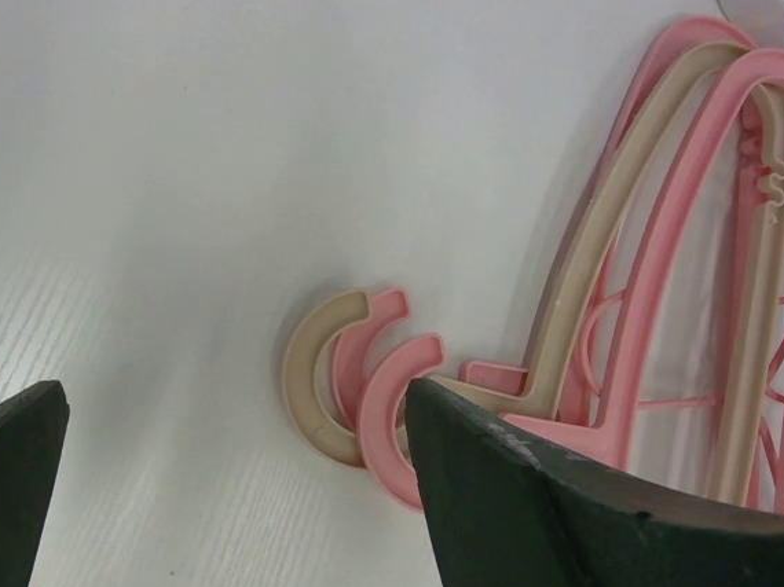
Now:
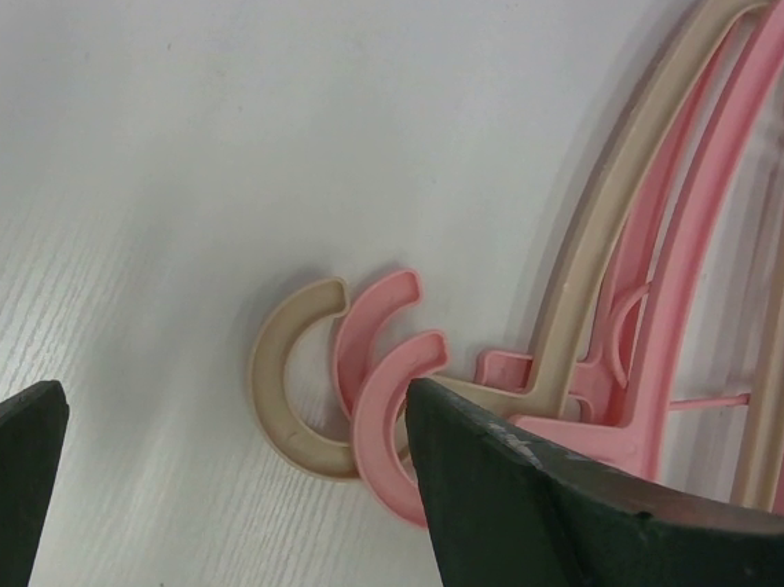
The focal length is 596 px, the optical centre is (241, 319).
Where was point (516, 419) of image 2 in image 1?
[503, 417]
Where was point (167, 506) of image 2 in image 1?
[178, 497]
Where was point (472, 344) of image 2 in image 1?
[458, 353]
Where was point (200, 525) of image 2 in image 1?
[208, 516]
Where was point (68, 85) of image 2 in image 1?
[98, 115]
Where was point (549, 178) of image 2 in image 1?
[526, 205]
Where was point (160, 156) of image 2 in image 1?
[179, 178]
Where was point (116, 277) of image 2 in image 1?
[137, 285]
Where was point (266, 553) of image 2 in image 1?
[269, 543]
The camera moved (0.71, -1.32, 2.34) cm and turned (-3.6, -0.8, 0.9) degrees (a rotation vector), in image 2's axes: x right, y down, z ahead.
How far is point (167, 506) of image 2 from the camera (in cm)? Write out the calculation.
Same point in image 1: (178, 497)
Lens distortion: small
With the camera's turn undone = (178, 497) rotated by (3.6, 0.8, -0.9) degrees = (190, 458)
Parallax in y = 458 − 506 = -48 px
Pixels from centre = 458 − 319 = 139 px
Depth = (focal length × move down − pixels from centre × move ahead) ÷ parallax = (596 × (-1.32) − 139 × 2.34) ÷ (-48) = (-786.72 − 325.26) ÷ (-48) = -1111.98 ÷ (-48) = 23.2 cm
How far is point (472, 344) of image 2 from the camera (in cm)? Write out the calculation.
Same point in image 1: (458, 353)
Lens distortion: small
With the camera's turn undone = (458, 353) rotated by (3.6, 0.8, -0.9) degrees = (467, 312)
Parallax in y = 312 − 344 = -32 px
Pixels from centre = 312 − 319 = -7 px
Depth = (focal length × move down − pixels from centre × move ahead) ÷ parallax = (596 × (-1.32) − (-7) × 2.34) ÷ (-32) = (-786.72 − (-16.38)) ÷ (-32) = -770.34 ÷ (-32) = 24.1 cm
